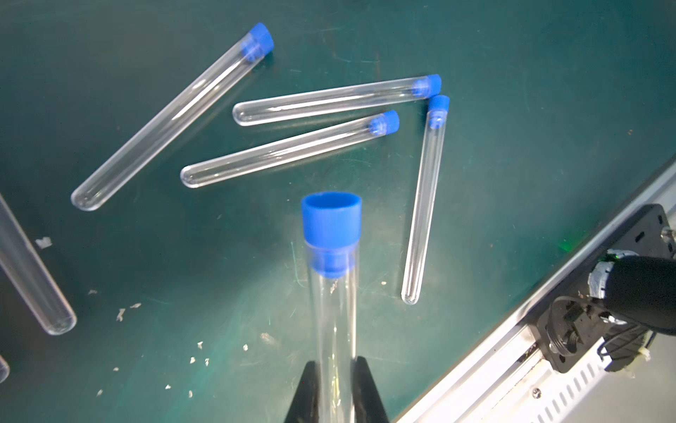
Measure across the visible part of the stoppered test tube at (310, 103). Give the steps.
Actual size ≈ 16.5 cm
Edges: (233, 115), (440, 84)
Apparent size = √((440 - 233)² + (115 - 84)²) = 209 px
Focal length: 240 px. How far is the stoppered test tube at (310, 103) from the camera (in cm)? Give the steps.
Distance from the camera = focal length · actual size / apparent size = 240 · 16.5 / 209 = 18.9 cm
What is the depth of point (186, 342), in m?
0.17
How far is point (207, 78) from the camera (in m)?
0.16
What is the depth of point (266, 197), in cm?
17.4
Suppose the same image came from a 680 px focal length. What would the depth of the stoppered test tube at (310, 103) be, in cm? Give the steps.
Distance from the camera = focal length · actual size / apparent size = 680 · 16.5 / 209 = 53.7 cm
